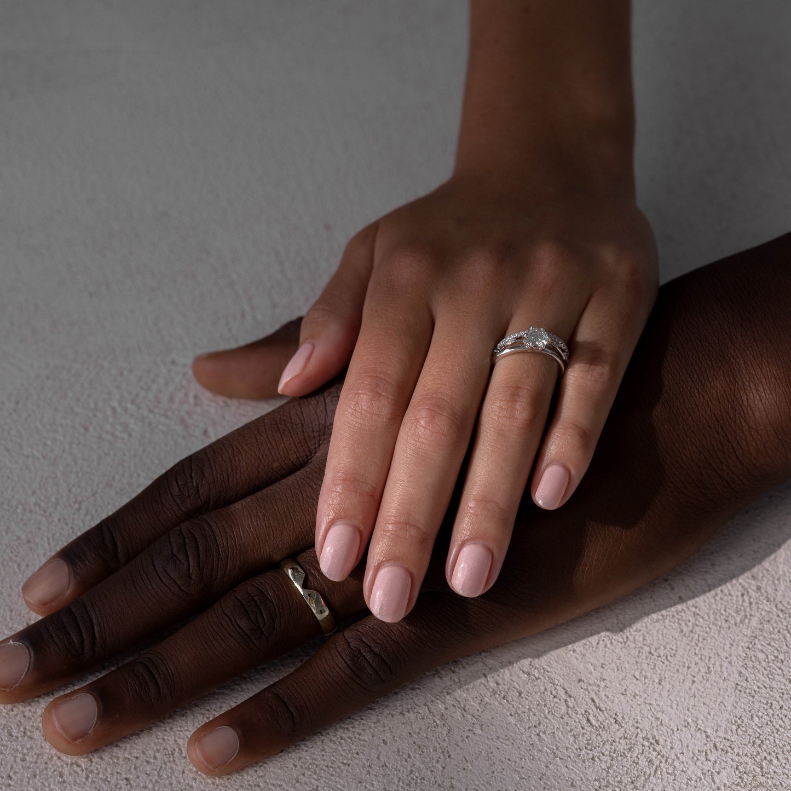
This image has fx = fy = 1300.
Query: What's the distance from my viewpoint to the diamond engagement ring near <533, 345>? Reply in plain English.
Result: The distance between the camera and the diamond engagement ring near <533, 345> comes out to 34.9 centimeters.
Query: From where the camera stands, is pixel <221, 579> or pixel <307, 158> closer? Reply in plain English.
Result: Comparing how far pixel <221, 579> and pixel <307, 158> are from the camera, the nearer is pixel <221, 579>.
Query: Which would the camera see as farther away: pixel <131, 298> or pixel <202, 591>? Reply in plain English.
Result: Out of pixel <131, 298> and pixel <202, 591>, the one further from the camera is pixel <131, 298>.
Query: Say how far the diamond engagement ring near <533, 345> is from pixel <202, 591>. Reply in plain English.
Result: Pixel <202, 591> lies at a distance from the diamond engagement ring near <533, 345> of about 11.1 centimeters.
